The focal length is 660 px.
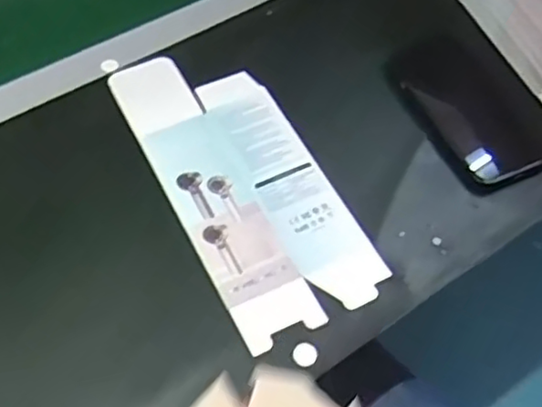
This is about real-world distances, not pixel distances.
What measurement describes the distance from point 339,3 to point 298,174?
0.199 metres

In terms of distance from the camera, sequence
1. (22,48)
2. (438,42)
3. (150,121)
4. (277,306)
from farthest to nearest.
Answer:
(22,48) > (438,42) > (150,121) > (277,306)

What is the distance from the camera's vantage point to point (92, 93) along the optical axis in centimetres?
55.1

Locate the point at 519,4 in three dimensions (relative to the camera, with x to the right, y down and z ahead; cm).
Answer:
(20.8, -16.7, 56.4)

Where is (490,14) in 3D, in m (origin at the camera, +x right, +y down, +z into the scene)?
(0.197, -0.170, 0.603)

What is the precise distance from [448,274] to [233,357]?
0.169 m

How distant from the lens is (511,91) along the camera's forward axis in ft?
1.931

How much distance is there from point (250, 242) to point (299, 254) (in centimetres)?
3.6

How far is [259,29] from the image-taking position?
2.027 feet

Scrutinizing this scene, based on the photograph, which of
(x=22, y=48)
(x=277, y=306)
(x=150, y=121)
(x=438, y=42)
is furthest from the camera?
(x=22, y=48)

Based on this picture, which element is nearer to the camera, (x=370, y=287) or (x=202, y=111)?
(x=370, y=287)

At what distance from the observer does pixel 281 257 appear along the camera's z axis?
18.69 inches

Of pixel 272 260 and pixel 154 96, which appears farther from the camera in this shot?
pixel 154 96

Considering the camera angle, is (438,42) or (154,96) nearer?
(154,96)

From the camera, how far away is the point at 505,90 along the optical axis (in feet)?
1.936

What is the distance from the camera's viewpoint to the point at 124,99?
0.541 m

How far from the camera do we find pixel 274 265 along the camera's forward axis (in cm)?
47.0

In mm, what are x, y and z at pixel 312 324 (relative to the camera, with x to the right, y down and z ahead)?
(28, 81, 447)

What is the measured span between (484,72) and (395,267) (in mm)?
224

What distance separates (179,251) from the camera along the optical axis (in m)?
0.474

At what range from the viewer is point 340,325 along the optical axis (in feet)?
1.481

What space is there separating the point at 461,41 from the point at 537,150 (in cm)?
11.9

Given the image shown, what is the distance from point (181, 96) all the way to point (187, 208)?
0.358 ft
